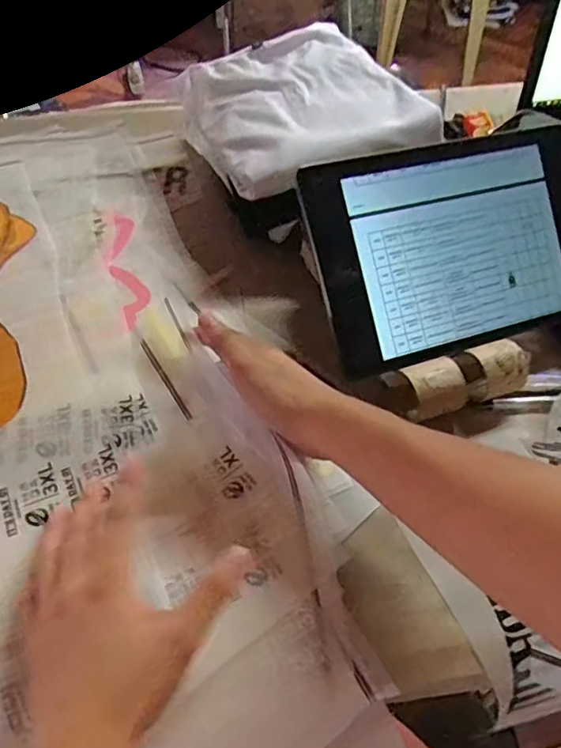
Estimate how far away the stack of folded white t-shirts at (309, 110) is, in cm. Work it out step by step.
Opposite edges: (193, 148), (403, 81)
Real span ≈ 22.8 cm
Span in the image = √((403 - 193)² + (148 - 81)²) = 220 px
Focal length ≈ 570 px
Depth = focal length · real span / span in the image = 570 · 22.8 / 220 = 59.1 cm
